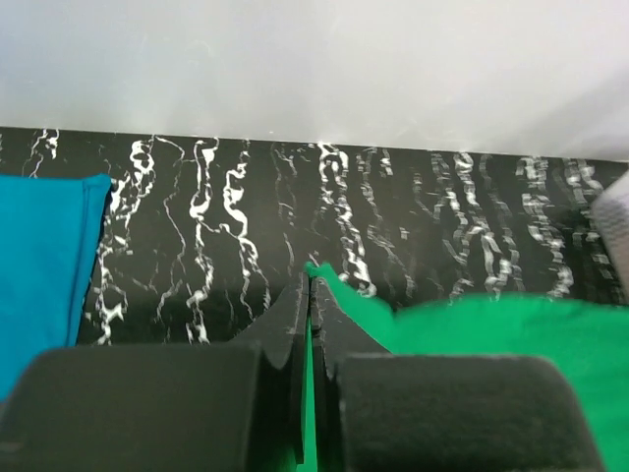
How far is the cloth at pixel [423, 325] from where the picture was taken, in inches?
Somewhere near 13.4 in.
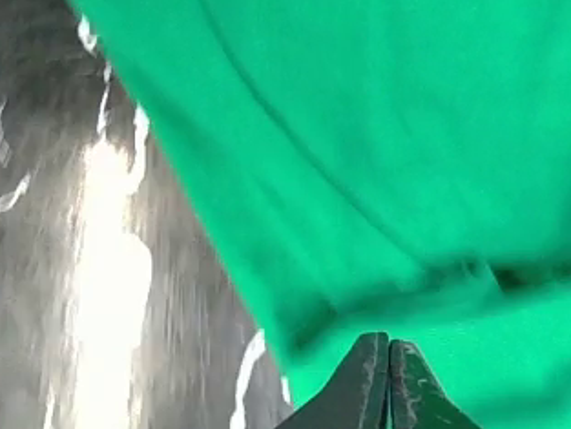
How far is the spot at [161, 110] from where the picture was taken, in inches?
Somewhere near 8.5 in.
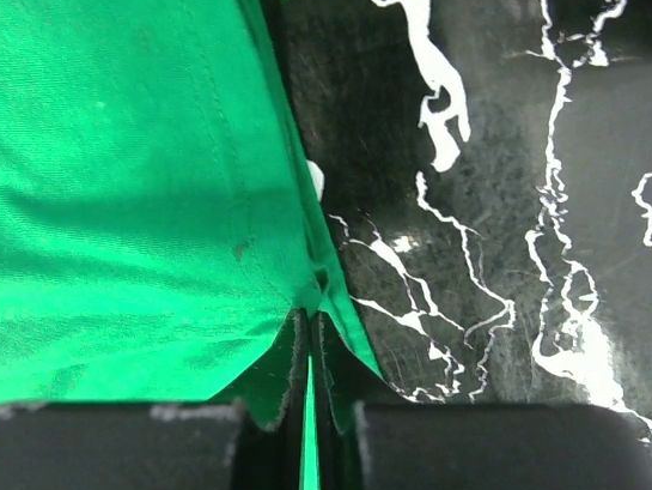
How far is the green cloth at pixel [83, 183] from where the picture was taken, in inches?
Somewhere near 5.3 in.
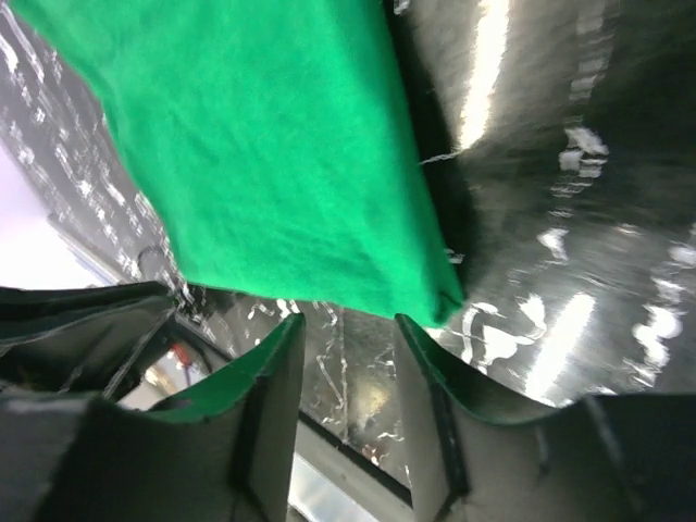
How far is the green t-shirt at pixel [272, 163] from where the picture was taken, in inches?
Somewhere near 7.2 in.
